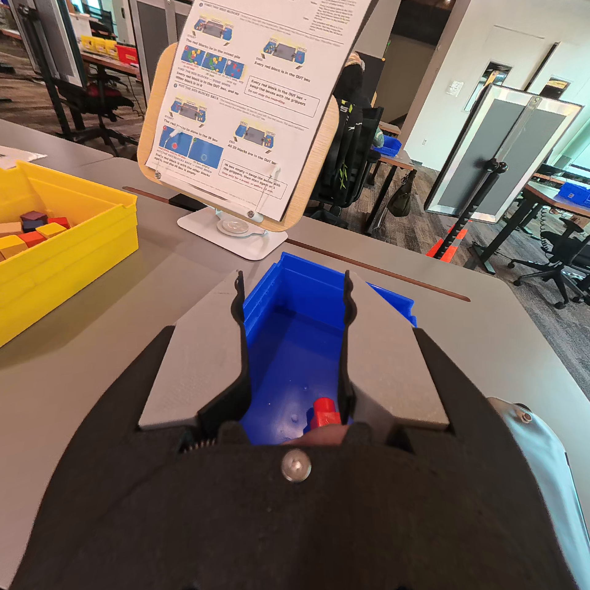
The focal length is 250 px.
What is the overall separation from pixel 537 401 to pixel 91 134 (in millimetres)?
3696

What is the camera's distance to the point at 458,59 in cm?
482.0

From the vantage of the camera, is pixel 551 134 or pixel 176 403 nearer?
pixel 176 403

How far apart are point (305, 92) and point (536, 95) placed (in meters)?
0.62

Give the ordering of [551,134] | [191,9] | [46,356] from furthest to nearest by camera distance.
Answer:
[551,134]
[191,9]
[46,356]

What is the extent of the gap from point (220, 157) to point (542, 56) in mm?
7448

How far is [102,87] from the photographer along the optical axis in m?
2.17

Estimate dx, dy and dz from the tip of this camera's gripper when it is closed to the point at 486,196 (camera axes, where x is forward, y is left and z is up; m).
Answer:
(0.594, -0.577, 0.282)

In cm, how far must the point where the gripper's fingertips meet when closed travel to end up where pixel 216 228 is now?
48.4

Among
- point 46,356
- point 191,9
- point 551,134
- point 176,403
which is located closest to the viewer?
point 176,403

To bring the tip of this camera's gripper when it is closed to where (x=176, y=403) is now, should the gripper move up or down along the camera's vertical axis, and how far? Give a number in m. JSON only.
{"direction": "down", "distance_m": 0.043}

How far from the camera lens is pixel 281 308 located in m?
0.44

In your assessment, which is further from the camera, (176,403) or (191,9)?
(191,9)

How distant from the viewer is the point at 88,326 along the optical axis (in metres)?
0.34

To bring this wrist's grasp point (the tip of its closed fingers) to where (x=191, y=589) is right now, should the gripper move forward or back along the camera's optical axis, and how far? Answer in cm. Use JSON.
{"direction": "back", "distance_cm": 11.6}

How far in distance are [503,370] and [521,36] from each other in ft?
23.77

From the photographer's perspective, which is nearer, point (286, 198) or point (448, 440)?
point (448, 440)

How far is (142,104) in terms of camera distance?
3983 millimetres

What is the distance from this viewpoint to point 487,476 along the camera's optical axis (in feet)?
0.17

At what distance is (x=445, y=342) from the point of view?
468mm

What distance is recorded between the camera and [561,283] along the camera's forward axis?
7.554 ft

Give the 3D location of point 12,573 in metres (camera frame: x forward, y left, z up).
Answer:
(0.182, 0.208, -0.204)

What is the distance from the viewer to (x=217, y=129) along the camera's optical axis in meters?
0.43

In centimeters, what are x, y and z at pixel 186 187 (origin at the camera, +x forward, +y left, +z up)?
(43.6, 19.1, 18.9)

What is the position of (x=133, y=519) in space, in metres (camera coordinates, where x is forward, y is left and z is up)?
(0.042, 0.028, -0.038)

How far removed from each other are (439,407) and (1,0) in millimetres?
6135

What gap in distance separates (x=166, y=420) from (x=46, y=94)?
6.03 m
